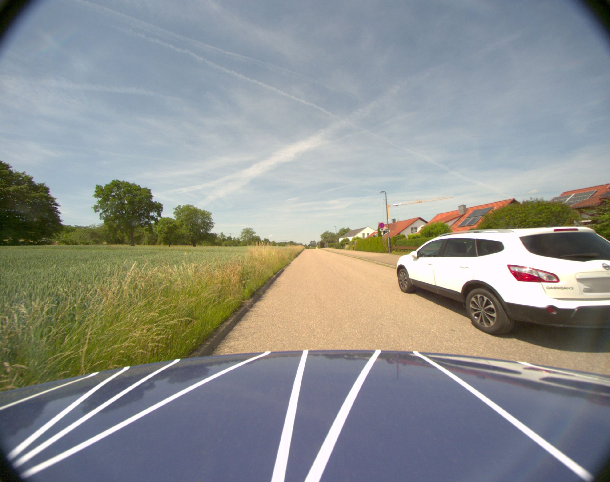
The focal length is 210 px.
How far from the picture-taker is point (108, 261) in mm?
9711

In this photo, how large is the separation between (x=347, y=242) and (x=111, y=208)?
65296 millimetres

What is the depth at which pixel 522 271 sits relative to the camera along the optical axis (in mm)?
2882

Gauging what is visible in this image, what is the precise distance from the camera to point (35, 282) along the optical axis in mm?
4866

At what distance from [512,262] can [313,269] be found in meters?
11.3

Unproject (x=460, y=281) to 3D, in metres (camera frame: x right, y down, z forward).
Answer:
(2.75, 0.67, 3.80)

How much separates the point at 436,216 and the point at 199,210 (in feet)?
229

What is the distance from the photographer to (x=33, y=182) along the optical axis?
31946mm

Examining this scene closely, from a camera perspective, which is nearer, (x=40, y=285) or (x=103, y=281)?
(x=40, y=285)

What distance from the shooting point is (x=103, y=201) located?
59961 millimetres

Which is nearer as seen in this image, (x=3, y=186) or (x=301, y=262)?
(x=301, y=262)

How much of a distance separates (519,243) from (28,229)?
51.8 m

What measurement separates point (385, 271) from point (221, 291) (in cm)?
912

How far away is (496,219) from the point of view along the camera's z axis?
10294 millimetres

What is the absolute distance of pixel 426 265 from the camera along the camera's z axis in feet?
16.3

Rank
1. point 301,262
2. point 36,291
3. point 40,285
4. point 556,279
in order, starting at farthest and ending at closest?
point 301,262
point 40,285
point 36,291
point 556,279

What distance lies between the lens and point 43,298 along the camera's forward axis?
134 inches

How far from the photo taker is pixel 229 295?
14.0 feet

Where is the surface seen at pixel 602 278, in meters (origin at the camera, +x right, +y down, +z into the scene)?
(3.59, 0.43, 2.59)

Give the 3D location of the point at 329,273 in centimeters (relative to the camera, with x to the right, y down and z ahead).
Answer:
(125, 161, 1135)

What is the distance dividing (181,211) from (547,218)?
81.9m

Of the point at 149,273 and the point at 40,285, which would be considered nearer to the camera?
the point at 40,285

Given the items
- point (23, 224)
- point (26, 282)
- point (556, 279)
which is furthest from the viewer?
point (23, 224)
